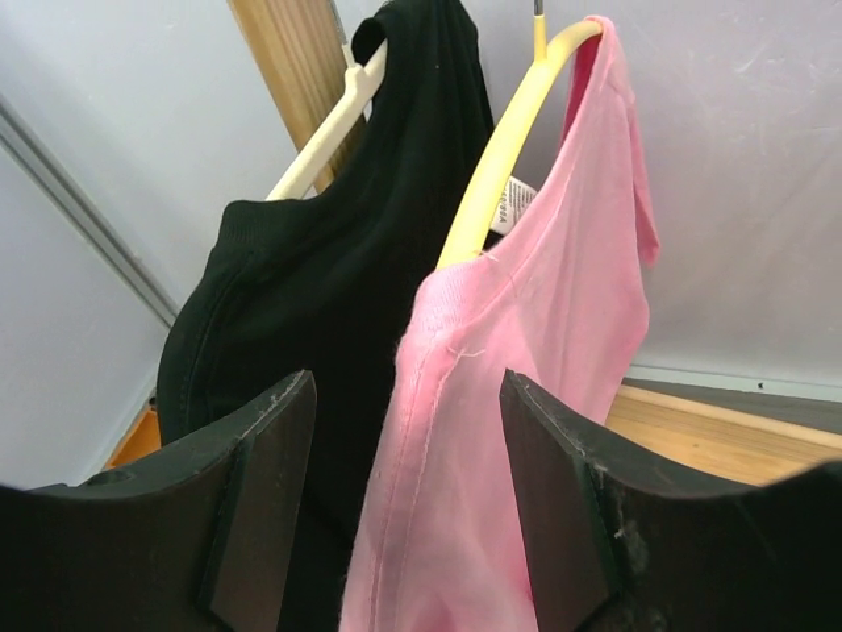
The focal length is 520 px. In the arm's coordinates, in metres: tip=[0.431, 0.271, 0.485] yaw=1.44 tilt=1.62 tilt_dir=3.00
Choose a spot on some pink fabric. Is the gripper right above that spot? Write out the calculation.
Pink fabric: at (442, 453)
Spot straight below the gripper: (406, 383)
Error right in the image ≈ 0.007 m
Error up in the image ≈ -0.014 m
Image right, in the arm's axes = (cos(yaw), sin(yaw)) = (cos(1.44), sin(1.44)) = (0.130, 0.991)
Image up, in the arm's axes = (-sin(yaw), cos(yaw)) = (-0.991, 0.130)
Move = error right * image right + error up * image up = 0.007 * (0.130, 0.991) + (-0.014) * (-0.991, 0.130) = (0.015, 0.005) m
Goal = tip + move = (0.431, 0.271) + (0.015, 0.005) = (0.446, 0.276) m
Distance to move = sqrt(0.015^2 + 0.005^2) = 0.016 m
Lined up (within 0.02 m)? 0.016 < 0.02, so yes
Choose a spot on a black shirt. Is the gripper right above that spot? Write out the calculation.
Black shirt: at (308, 286)
Spot straight below the gripper: (406, 383)
Error right in the image ≈ -0.039 m
Error up in the image ≈ 0.053 m
Image right, in the arm's axes = (cos(yaw), sin(yaw)) = (cos(1.44), sin(1.44)) = (0.130, 0.991)
Image up, in the arm's axes = (-sin(yaw), cos(yaw)) = (-0.991, 0.130)
Move = error right * image right + error up * image up = -0.039 * (0.130, 0.991) + 0.053 * (-0.991, 0.130) = (-0.058, -0.032) m
Goal = tip + move = (0.431, 0.271) + (-0.058, -0.032) = (0.373, 0.239) m
Distance to move = sqrt((-0.058)^2 + (-0.032)^2) = 0.066 m
Lined up (within 0.02 m)? 0.066 >= 0.02, so no
